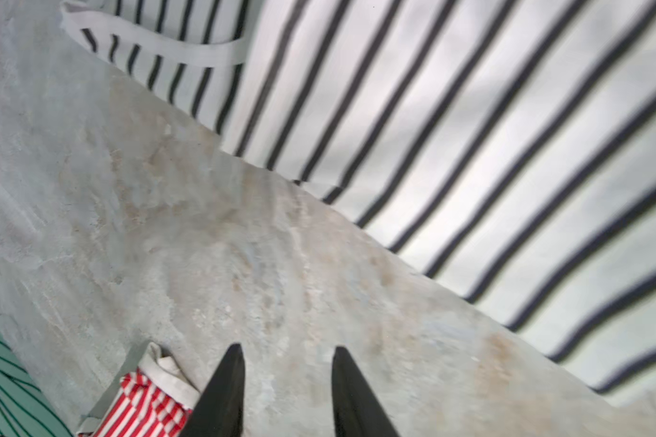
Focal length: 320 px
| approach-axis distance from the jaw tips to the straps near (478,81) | 7 centimetres |
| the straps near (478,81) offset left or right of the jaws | 8 centimetres right |
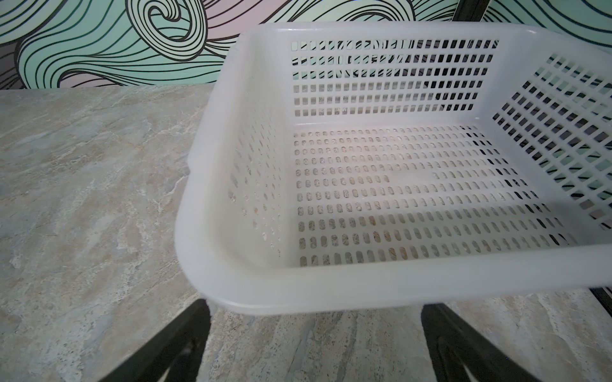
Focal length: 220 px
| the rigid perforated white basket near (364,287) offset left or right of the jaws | 2 centimetres right |
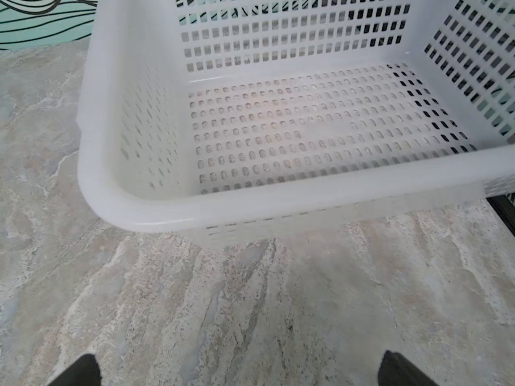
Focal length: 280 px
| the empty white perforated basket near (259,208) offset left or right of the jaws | 1 centimetre right |
